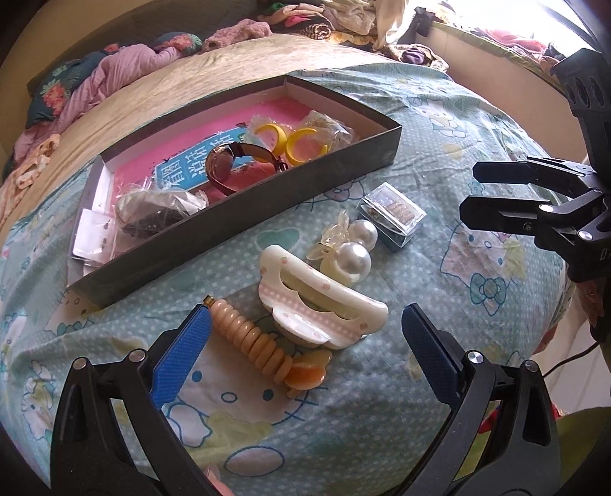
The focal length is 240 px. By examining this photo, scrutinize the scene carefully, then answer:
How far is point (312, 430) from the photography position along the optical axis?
9.7 centimetres

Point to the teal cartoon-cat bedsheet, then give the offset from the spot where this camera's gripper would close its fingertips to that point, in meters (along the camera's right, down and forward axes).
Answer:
(477, 267), offset (0.135, -0.016, 0.017)

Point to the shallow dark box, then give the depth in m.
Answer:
(267,198), 0.154 m

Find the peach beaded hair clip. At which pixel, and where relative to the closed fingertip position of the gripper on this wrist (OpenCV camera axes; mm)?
[248,338], offset (-30, 16, -14)

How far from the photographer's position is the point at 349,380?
11.3 centimetres

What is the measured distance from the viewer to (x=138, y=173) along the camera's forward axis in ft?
0.734

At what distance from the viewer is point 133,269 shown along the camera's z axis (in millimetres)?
124

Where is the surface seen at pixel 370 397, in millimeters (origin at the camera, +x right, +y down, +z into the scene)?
(36, 85, 106)

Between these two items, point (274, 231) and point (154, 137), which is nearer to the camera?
point (274, 231)

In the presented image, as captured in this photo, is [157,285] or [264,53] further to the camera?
[264,53]

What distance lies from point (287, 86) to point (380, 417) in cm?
39.7

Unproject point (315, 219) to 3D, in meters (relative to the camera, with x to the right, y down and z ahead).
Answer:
(0.008, -0.018, 0.171)

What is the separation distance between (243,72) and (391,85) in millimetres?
352

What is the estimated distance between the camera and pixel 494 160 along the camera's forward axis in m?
0.213

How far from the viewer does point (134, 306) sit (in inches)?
5.01

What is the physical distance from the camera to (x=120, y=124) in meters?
0.364

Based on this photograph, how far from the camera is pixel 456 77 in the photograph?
1.105m

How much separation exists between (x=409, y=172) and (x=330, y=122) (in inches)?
3.51

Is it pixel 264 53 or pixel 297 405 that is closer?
pixel 297 405

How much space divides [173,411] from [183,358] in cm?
6.8

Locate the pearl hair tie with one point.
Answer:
[351, 248]

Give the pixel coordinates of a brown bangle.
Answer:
(241, 168)
